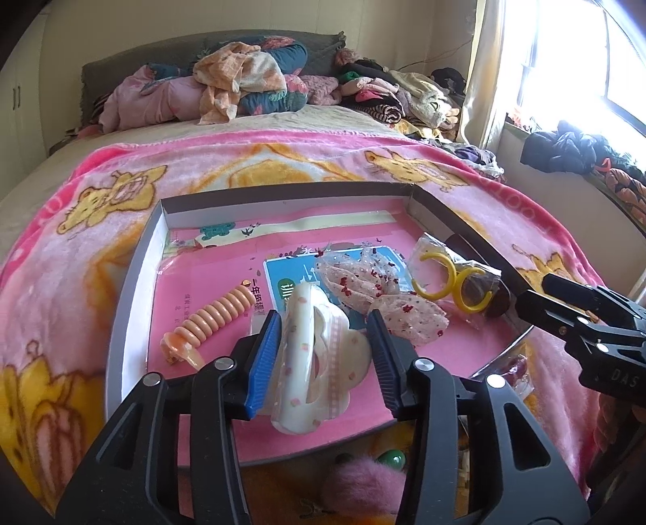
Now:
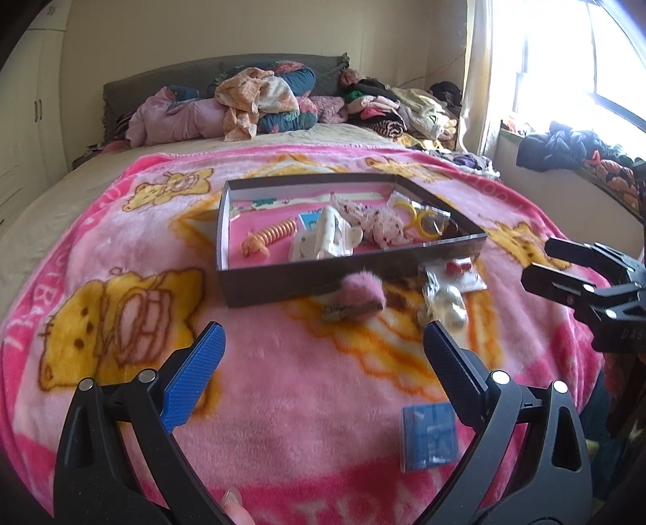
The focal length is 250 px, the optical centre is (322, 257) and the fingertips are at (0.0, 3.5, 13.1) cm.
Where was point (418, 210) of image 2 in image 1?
[458, 266]
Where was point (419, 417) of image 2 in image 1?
out of view
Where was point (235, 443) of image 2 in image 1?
out of view
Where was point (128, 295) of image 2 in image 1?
[37, 417]
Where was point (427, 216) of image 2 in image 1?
[471, 276]
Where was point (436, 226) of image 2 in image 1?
[481, 293]
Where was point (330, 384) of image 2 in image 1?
out of view
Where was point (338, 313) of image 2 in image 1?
[324, 517]
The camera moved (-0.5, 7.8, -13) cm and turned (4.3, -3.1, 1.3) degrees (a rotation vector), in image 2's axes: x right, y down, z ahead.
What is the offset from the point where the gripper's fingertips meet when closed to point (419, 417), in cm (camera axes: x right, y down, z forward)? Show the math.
Match in image 1: out of view, so can't triangulate
Estimated depth ≈ 11.1 cm
Right of the camera ≈ 5.4 cm
Down from the camera ≈ 9.0 cm
From the fingertips = (right, down, depth) − fingertips = (5.4, 9.0, 11.1) − (0.0, 3.5, 13.1) = (5.4, 5.5, -2.0) cm
Would the fingertips close on that exact spot? no
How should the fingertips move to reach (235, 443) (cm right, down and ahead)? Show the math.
Match in image 1: out of view, so can't triangulate
Estimated depth ≈ 11.2 cm
Right of the camera ≈ -5.2 cm
Down from the camera ≈ 11.2 cm
From the fingertips = (right, down, depth) − fingertips = (-5.2, 11.2, 11.2) − (0.0, 3.5, 13.1) = (-5.2, 7.7, -1.9) cm
Would the fingertips close on that exact spot? no
